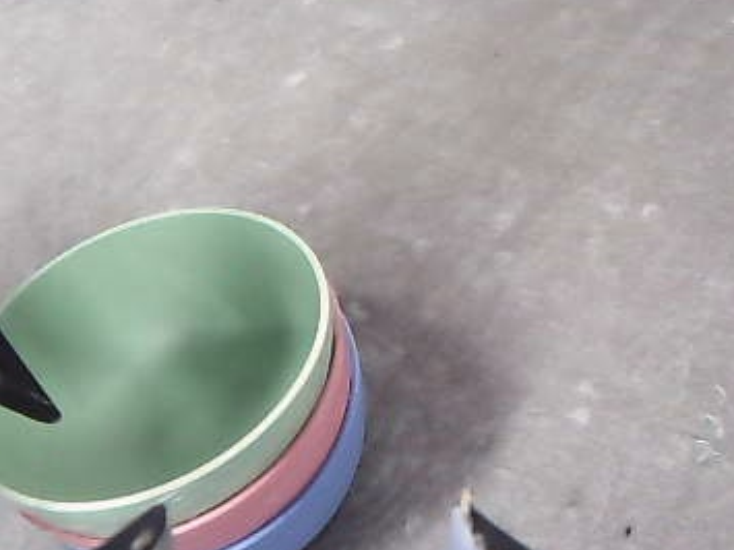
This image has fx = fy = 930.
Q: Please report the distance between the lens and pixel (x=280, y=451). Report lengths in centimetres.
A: 31.6 centimetres
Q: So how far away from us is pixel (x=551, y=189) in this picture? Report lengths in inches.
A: 19.2 inches
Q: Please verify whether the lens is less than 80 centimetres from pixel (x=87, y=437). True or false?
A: true
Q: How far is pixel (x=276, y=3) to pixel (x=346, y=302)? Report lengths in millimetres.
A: 279 millimetres
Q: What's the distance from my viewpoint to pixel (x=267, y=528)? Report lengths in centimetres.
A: 32.4 centimetres
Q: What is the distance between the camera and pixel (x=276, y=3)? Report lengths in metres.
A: 0.658 metres
